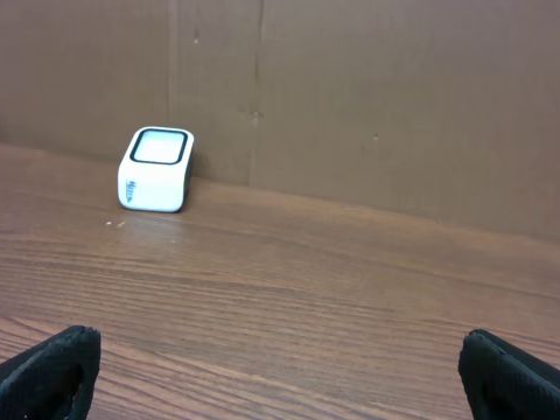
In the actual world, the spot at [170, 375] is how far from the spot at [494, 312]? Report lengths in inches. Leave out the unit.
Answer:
13.5
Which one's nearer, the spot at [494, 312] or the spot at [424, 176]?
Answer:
spot at [494, 312]
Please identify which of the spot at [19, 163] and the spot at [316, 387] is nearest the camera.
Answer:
spot at [316, 387]
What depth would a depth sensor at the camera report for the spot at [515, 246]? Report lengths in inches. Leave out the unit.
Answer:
21.9
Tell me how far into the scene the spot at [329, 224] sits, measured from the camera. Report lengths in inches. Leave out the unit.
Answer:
22.0
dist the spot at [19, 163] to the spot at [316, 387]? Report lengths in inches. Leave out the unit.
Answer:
24.5
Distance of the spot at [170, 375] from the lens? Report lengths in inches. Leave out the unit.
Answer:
11.7
